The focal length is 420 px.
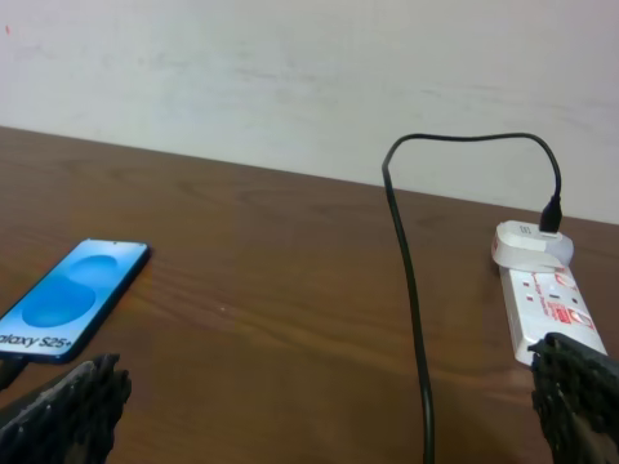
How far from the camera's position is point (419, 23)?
1.676 feet

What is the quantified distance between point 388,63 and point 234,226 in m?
0.289

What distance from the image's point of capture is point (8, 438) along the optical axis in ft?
0.205

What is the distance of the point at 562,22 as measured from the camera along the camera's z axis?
1.573ft

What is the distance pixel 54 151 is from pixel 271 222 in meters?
0.410

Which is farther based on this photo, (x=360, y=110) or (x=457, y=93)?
(x=360, y=110)

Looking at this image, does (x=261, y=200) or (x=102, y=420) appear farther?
(x=261, y=200)

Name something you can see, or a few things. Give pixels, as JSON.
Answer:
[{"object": "cable", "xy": [414, 297]}]

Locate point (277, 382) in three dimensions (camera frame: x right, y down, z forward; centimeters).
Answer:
(-2.3, 10.9, 30.4)

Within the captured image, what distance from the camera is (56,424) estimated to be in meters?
0.073

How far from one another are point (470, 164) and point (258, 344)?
15.81 inches

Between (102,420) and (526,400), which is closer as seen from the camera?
(102,420)

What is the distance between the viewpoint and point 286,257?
444 millimetres

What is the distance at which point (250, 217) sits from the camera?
516mm

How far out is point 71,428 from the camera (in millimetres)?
78

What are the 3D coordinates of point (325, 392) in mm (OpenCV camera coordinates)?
(12, 114, 298)

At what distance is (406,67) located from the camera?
537 millimetres

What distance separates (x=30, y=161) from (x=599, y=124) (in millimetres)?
790
